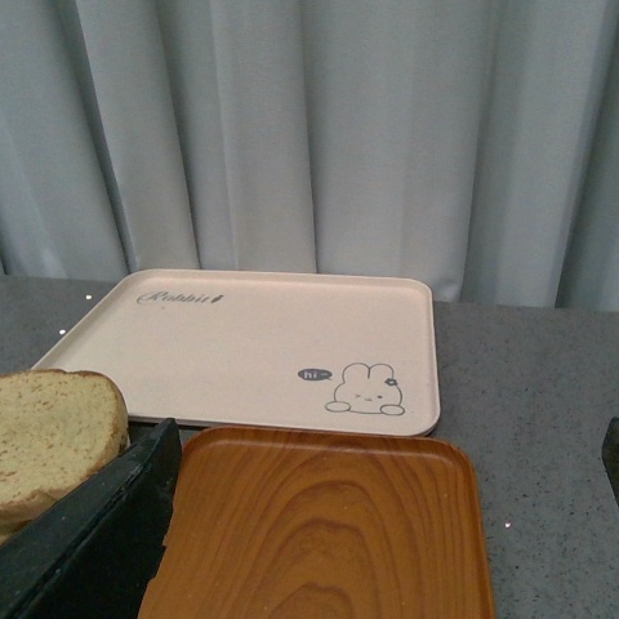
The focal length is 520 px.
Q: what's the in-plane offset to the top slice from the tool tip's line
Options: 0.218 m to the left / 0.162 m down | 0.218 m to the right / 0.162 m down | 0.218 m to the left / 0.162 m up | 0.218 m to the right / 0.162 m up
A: 0.218 m to the left / 0.162 m down
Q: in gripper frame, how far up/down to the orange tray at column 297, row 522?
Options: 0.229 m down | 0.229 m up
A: 0.229 m down
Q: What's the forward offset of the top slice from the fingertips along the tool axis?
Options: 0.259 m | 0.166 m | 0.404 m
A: 0.166 m
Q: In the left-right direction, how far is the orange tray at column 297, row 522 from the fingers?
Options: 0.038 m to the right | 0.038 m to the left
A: 0.038 m to the left
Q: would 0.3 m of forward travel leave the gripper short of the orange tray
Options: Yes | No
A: No
